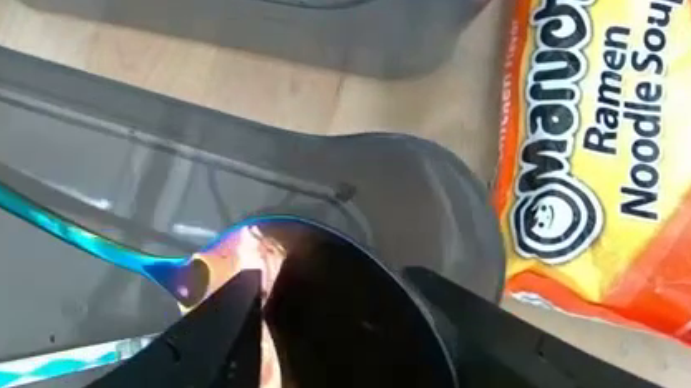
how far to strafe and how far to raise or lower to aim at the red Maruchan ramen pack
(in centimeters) Shift it 8 cm right and 1 cm up.
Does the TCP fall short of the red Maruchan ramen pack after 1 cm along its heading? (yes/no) yes
